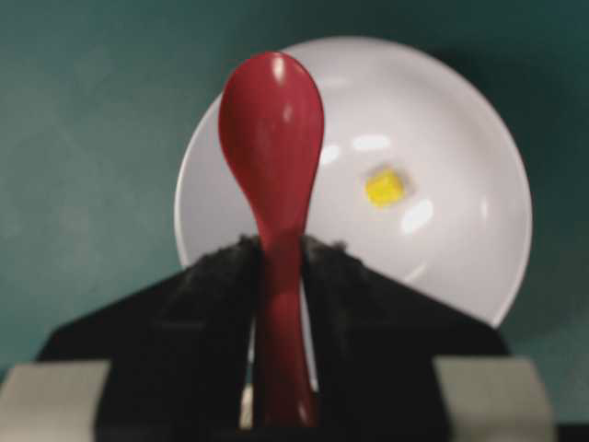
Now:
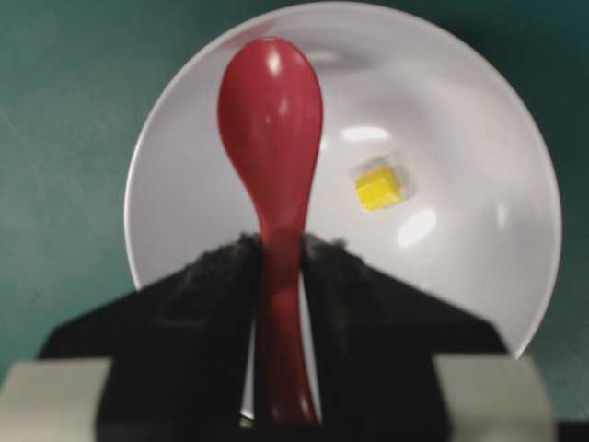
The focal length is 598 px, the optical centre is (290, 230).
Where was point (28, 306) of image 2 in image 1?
[88, 293]
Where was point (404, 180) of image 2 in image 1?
[406, 182]
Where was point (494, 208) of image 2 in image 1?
[479, 204]
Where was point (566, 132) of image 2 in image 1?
[543, 139]
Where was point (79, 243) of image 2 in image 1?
[131, 239]
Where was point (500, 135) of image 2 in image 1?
[479, 144]
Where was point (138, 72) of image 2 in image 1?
[181, 94]
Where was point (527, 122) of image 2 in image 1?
[498, 133]
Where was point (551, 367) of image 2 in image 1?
[535, 341]
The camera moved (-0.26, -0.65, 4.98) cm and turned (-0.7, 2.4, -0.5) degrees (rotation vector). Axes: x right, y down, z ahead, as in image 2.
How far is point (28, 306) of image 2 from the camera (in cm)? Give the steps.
Match in image 1: (88, 293)
Lens distortion: small
Corrected for the turn = (88, 293) rotated by (0.7, -2.4, 0.5) degrees = (59, 285)
Parallax in x = 59 - 28 = 31 px
Pixels from centre = 59 - 290 = -231 px
Depth = (focal length * move right - pixels from centre * move ahead) / parallax = (598 * (-0.26) - (-231) * 4.98) / 31 = (-155.48 - (-1150.38)) / 31 = 994.9 / 31 = 32.1 cm
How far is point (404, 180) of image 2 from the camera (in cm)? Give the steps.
Match in image 1: (406, 182)
Lens distortion: small
Corrected for the turn = (406, 182) rotated by (0.7, -2.4, 0.5) degrees = (381, 176)
Parallax in x = 381 - 404 = -23 px
Pixels from centre = 381 - 290 = 91 px
Depth = (focal length * move right - pixels from centre * move ahead) / parallax = (598 * (-0.26) - 91 * 4.98) / (-23) = (-155.48 - 453.18) / (-23) = -608.66 / (-23) = 26.5 cm
